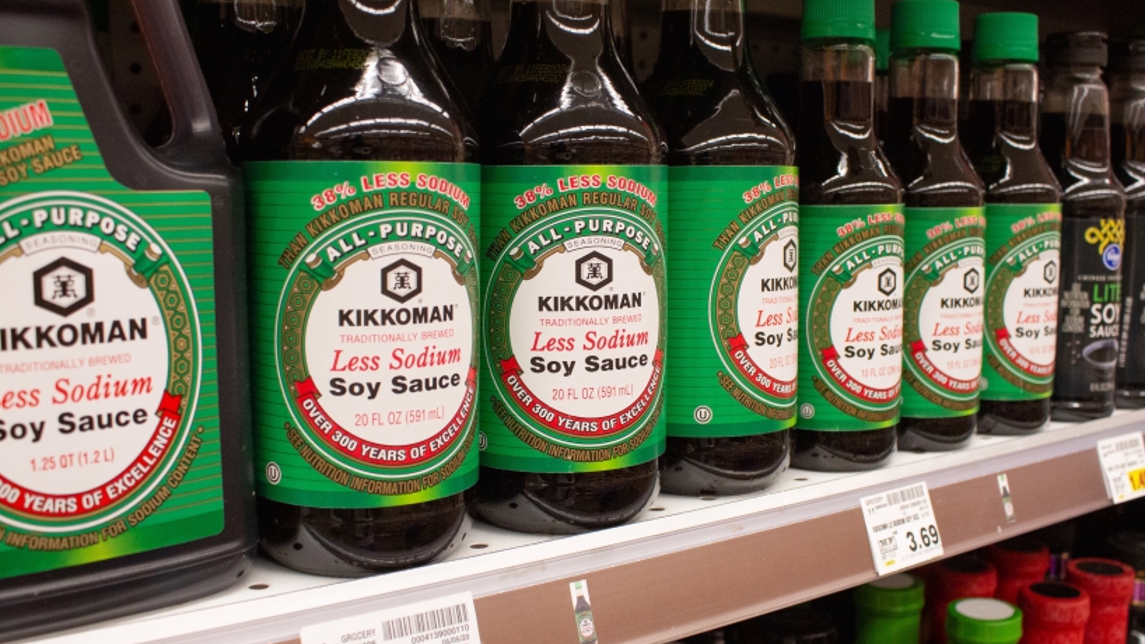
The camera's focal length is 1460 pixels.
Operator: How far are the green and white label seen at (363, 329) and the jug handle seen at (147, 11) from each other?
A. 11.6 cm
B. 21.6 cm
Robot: A
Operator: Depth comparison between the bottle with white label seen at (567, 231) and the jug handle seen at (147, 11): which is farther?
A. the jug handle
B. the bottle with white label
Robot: B
